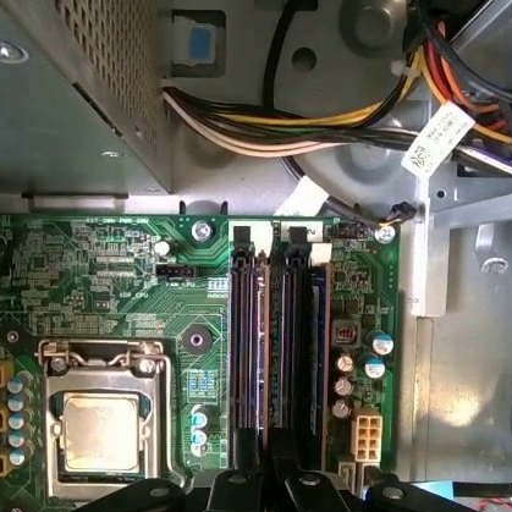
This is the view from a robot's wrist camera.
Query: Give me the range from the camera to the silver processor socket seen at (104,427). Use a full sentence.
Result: The z-distance from the camera to the silver processor socket seen at (104,427) is 19.4cm.
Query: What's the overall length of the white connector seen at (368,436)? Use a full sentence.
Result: The object referred to as the white connector seen at (368,436) is roughly 2.1cm long.
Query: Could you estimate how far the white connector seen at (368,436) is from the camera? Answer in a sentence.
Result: The camera's distance to the white connector seen at (368,436) comes out to 18.6cm.
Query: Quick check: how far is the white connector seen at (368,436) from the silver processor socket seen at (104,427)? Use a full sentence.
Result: The white connector seen at (368,436) and the silver processor socket seen at (104,427) sit about 10.4cm from each other.
